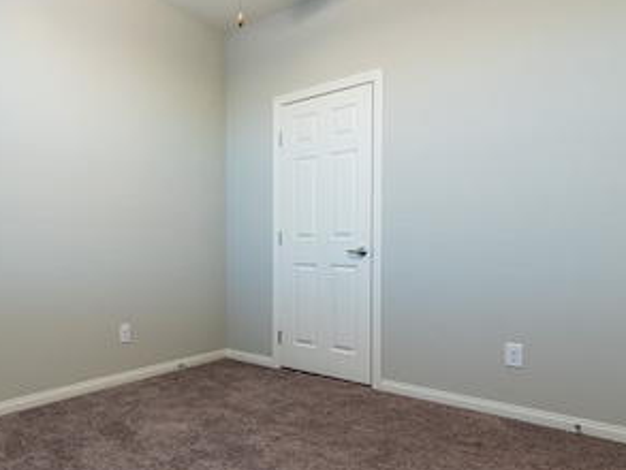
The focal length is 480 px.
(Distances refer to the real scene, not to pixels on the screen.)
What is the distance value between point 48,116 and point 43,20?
1.82 ft

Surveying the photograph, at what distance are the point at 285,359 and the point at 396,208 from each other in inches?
54.1

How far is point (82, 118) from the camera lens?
279 cm

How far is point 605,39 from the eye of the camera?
9.14 feet

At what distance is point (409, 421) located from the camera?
273cm

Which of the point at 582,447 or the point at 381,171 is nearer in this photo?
the point at 582,447

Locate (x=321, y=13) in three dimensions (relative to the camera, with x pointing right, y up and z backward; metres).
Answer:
(-0.02, 1.53, -3.57)

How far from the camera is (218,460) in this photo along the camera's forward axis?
2.02 m

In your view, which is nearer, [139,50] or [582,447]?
[582,447]

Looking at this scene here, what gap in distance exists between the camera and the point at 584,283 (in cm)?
280

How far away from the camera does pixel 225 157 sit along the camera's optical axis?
13.0ft

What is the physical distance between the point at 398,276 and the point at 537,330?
0.76 m

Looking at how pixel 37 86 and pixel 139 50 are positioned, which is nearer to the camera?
pixel 37 86

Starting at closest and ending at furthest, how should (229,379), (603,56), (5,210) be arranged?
(5,210), (603,56), (229,379)

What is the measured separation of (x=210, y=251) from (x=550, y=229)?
2.19 metres

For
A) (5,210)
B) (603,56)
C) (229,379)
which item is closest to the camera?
(5,210)

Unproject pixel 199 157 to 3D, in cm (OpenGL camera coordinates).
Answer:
(-94, 60, -372)

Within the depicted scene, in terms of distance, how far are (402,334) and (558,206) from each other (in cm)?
108

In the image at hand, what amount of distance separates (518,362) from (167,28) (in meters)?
3.10

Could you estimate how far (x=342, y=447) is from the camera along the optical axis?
2305 millimetres

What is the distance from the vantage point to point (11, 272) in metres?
2.36

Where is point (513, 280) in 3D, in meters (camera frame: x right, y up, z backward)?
(0.99, -0.26, -2.96)

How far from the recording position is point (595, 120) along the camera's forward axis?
2.80 m
